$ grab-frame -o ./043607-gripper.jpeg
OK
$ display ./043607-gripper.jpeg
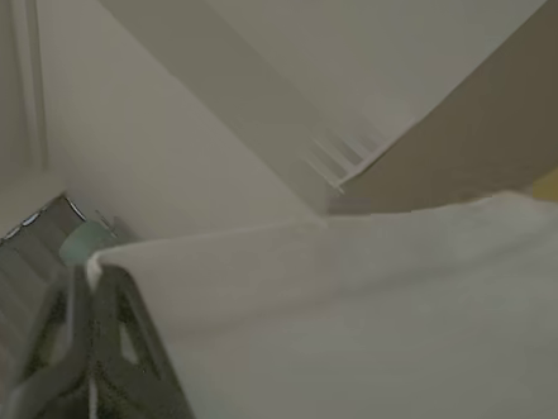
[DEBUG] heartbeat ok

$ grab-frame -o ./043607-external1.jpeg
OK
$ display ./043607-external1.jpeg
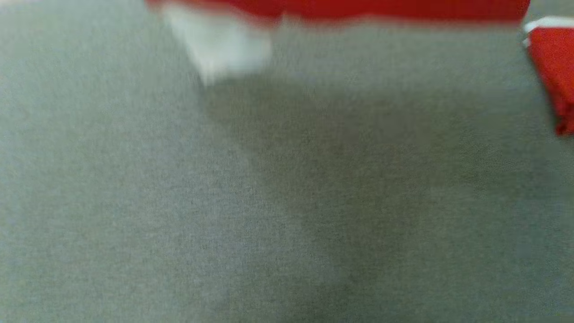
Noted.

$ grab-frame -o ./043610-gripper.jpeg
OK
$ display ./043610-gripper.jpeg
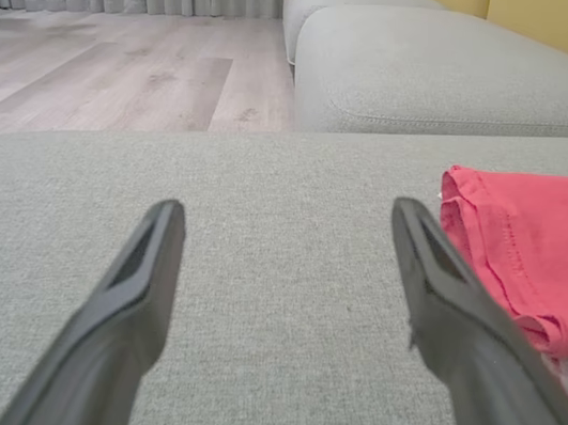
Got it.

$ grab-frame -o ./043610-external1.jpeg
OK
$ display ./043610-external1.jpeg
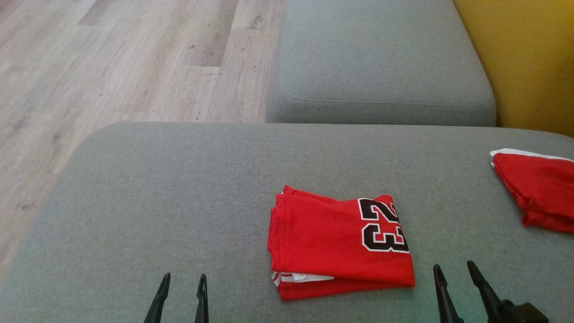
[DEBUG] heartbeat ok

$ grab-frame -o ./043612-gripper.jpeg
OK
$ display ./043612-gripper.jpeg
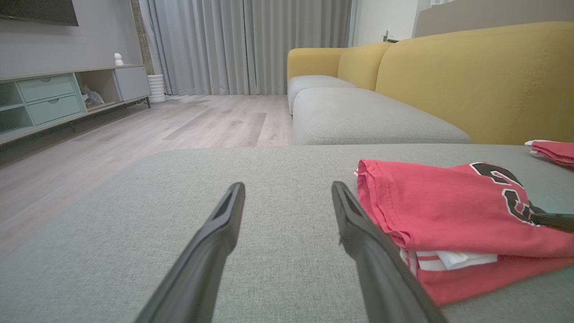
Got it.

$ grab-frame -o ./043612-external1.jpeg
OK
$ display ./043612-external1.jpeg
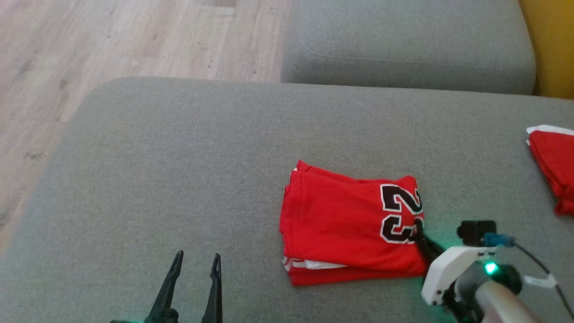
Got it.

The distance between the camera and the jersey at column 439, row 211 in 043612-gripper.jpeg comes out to 0.22 m.
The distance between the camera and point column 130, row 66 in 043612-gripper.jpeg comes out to 2.29 m.
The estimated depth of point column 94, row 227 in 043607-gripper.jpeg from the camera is 3.11 m.
